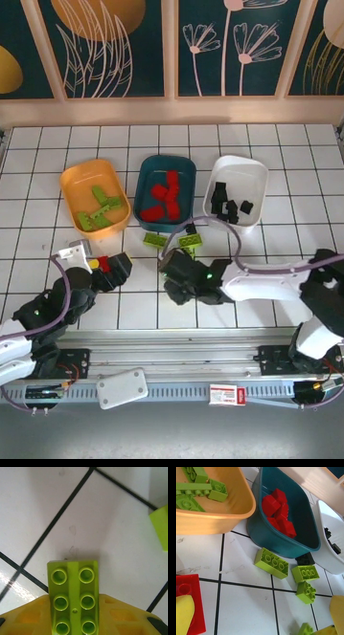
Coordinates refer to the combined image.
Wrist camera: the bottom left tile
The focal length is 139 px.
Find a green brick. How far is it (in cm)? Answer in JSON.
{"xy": [72, 582], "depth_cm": 7.8}
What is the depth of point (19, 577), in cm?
11.0
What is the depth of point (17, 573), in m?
0.110
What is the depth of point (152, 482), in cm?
10.7
